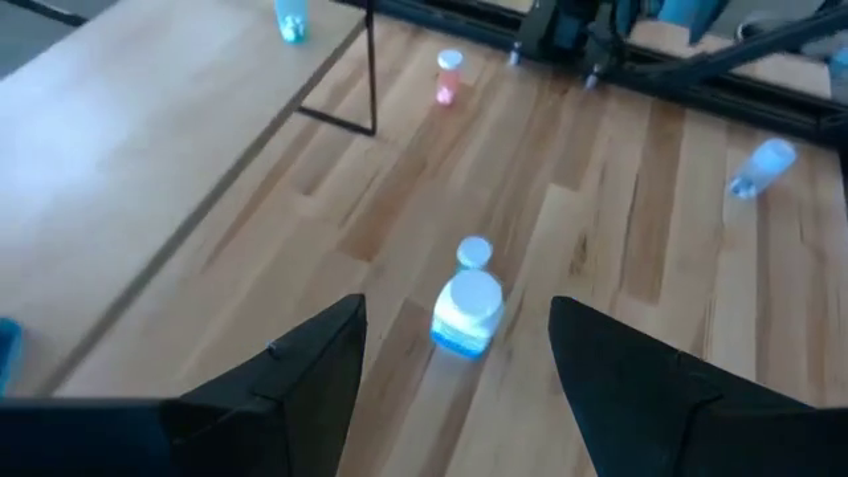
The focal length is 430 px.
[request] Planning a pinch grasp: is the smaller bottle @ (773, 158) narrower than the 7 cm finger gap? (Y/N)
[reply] Y
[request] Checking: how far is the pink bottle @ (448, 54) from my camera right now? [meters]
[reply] It's 0.487 m away.
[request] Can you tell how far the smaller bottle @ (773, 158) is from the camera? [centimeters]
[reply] Its depth is about 43.5 cm.
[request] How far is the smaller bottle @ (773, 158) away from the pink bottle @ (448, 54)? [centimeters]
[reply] Around 35.8 cm.
